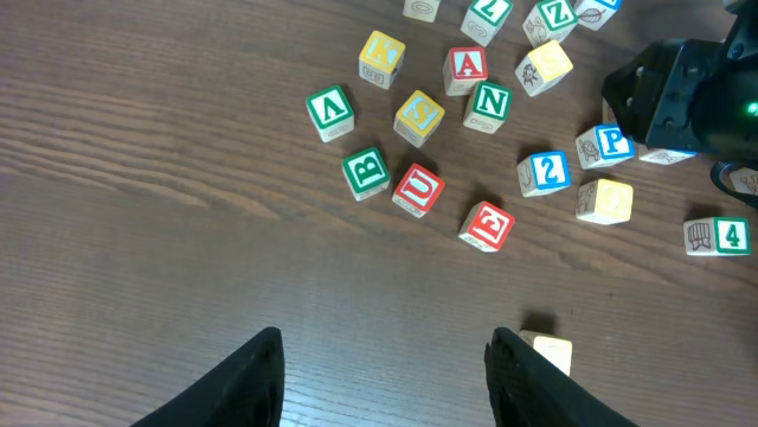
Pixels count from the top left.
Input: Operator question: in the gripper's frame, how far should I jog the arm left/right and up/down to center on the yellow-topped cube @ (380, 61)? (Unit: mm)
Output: To line the gripper up with the yellow-topped cube @ (380, 61) in its own frame, it should move 1 mm left and 46 mm up.
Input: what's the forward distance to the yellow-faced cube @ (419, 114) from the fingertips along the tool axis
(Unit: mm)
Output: In the pointing direction, the distance still to close between the jaws and the yellow-faced cube @ (419, 114) is 244 mm.
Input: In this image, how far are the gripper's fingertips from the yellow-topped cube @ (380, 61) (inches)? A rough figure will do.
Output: Straight-line range from the fingertips to the yellow-topped cube @ (380, 61): 11 in.
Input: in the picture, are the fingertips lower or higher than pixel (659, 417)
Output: In the picture, the fingertips appear higher than pixel (659, 417).
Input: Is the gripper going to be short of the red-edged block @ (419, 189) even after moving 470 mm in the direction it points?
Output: No.
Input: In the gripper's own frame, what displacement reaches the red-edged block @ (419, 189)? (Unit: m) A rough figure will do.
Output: In the gripper's own frame, the offset from the fingertips to the red-edged block @ (419, 189) is 0.03 m right, 0.04 m down and 0.21 m forward.
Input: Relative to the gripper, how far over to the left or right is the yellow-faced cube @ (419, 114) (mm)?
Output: In the left-right direction, the yellow-faced cube @ (419, 114) is displaced from the claw by 31 mm right.
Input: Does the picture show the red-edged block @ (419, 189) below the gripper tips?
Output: No.
